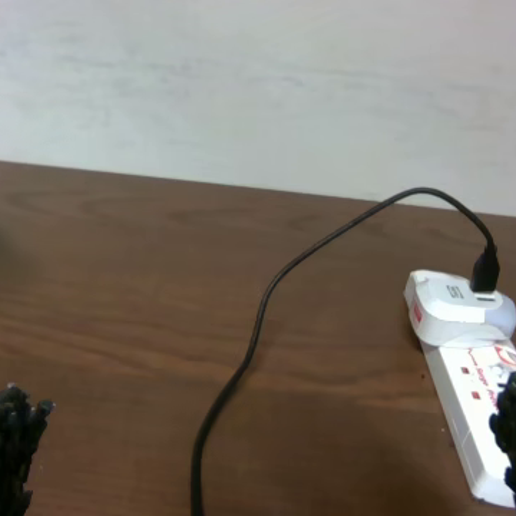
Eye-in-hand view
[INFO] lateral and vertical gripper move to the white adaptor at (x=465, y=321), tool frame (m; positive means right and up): 0.15, -0.10
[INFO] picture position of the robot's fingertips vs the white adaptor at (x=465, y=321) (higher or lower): lower
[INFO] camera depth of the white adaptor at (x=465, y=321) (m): 0.32
